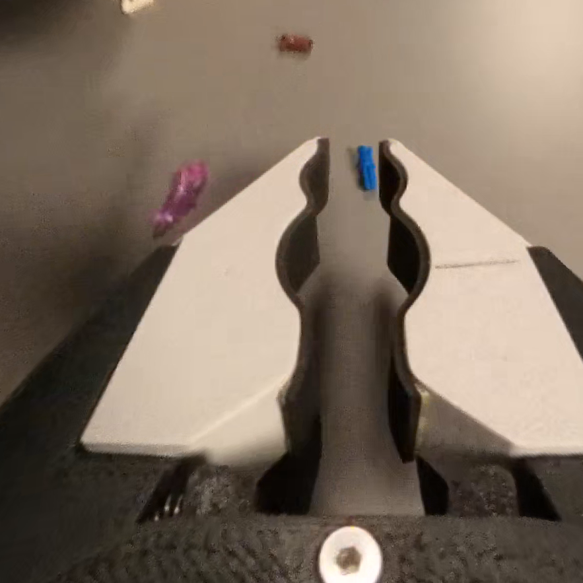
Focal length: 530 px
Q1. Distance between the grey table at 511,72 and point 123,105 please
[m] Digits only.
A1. 0.159

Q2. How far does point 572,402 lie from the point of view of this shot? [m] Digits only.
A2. 0.069

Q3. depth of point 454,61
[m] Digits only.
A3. 0.177

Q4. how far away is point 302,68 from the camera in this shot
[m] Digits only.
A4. 0.199

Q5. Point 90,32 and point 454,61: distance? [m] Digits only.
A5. 0.174

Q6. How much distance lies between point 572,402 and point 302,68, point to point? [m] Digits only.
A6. 0.170

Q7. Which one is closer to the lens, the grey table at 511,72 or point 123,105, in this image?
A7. grey table at 511,72

